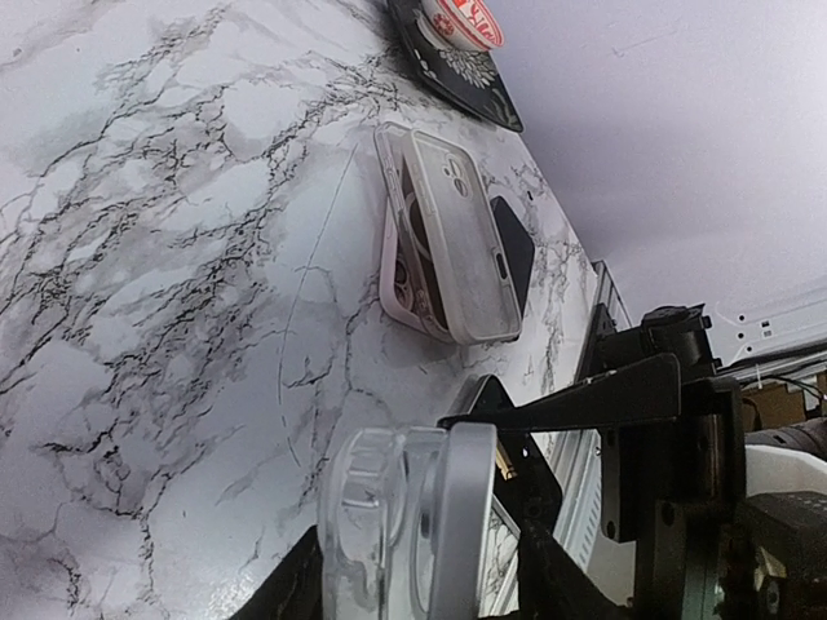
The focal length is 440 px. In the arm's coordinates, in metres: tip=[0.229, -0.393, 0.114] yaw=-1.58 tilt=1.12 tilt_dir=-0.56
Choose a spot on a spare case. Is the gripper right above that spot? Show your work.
Spare case: at (446, 239)
Going straight down, the gripper lands at: (425, 546)
Gap right in the picture ~ 0.100 m
Gap up in the picture ~ 0.174 m
Picture right, in the arm's axes = (cos(yaw), sin(yaw)) = (cos(-1.58), sin(-1.58)) = (-0.009, -1.000)
Picture up, in the arm's axes = (-sin(yaw), cos(yaw)) = (1.000, -0.009)
Move = gap right * picture right + gap up * picture up = 0.100 * (-0.009, -1.000) + 0.174 * (1.000, -0.009) = (0.173, -0.102) m
Target = tip + move = (0.229, -0.393) + (0.173, -0.102) = (0.402, -0.495) m
Length of the move = sqrt(0.173**2 + (-0.102)**2) = 0.201 m
Lined up (within 0.02 m)? 0.201 >= 0.02, so no
